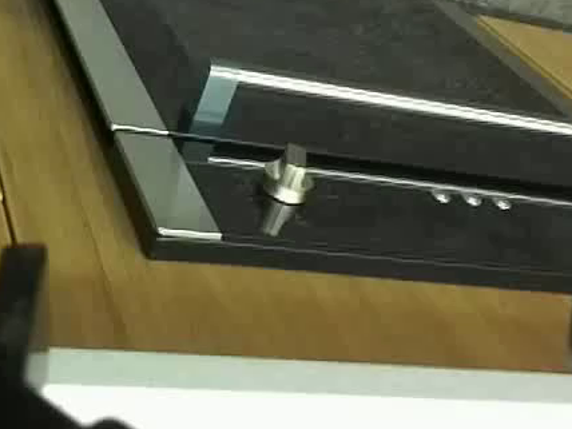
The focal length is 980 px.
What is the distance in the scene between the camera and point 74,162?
694 mm

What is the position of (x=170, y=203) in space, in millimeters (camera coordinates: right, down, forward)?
(-77, -7, 652)

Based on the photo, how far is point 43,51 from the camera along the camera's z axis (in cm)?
83.3

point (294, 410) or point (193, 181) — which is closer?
point (294, 410)

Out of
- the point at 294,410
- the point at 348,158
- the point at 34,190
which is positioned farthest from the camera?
the point at 348,158

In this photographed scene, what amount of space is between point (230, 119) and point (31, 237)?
22.6 centimetres

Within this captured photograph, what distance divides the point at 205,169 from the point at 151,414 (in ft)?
0.856

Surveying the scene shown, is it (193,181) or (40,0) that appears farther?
(40,0)

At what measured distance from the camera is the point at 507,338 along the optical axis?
0.702 m

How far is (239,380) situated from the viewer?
1.696ft

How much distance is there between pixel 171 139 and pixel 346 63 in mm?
264

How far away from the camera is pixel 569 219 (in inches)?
34.69

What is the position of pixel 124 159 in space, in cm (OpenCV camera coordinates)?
(-11.4, -3.8, 68.4)

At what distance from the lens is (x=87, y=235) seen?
623mm

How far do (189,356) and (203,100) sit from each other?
0.282 metres

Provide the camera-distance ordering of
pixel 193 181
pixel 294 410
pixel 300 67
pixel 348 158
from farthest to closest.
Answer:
pixel 300 67 > pixel 348 158 > pixel 193 181 > pixel 294 410

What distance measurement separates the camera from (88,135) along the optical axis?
737 millimetres

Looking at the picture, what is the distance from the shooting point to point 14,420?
10.6 centimetres

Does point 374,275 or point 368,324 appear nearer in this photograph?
point 368,324

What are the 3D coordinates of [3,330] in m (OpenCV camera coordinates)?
(-0.037, 0.015, 0.125)

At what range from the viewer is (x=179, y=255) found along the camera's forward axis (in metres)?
0.636

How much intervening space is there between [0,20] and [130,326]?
41.4 centimetres

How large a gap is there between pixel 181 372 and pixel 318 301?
0.169 metres
